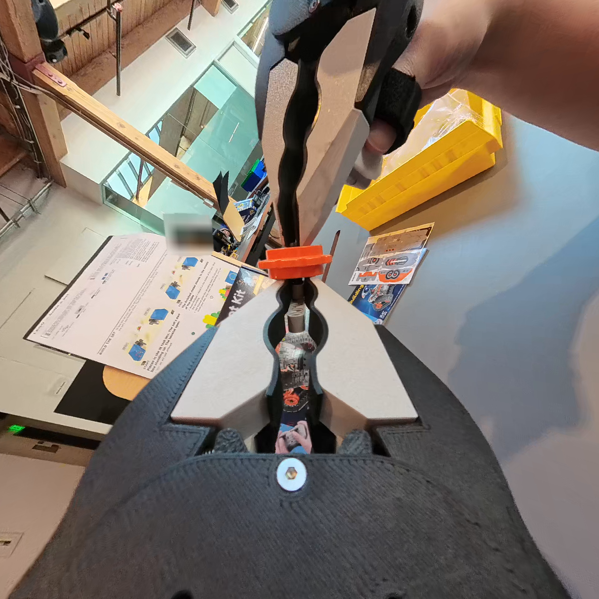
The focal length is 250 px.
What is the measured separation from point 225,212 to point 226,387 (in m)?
2.06

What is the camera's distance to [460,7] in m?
0.14

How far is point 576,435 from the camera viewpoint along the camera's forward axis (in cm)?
21.3

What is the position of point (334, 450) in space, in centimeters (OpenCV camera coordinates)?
(5.3, 23.0, 38.4)

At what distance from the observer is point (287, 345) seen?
461mm

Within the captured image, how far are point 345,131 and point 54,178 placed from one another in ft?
17.41

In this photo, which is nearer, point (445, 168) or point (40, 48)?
point (445, 168)

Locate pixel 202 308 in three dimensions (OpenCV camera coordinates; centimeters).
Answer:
(-20.5, 1.8, 52.9)

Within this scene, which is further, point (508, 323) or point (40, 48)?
point (40, 48)

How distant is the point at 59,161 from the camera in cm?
334.5

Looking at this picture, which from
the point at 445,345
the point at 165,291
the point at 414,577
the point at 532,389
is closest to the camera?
the point at 414,577

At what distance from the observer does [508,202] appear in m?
0.36

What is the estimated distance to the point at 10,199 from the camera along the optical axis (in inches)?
132.96

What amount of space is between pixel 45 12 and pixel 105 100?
1907 millimetres

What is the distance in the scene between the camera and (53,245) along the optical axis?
3.60 m

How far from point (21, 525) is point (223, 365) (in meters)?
7.78

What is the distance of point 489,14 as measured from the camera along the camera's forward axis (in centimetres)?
15.5

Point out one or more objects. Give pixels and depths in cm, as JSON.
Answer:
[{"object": "grey table", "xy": [518, 291], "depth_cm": 29.8}, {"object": "sticker sheet", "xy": [389, 259], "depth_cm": 50.5}, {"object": "orange gear", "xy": [295, 262], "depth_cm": 11.9}, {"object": "printed instruction sheet", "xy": [129, 302], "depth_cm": 49.2}, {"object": "bin", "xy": [438, 155], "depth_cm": 41.2}]
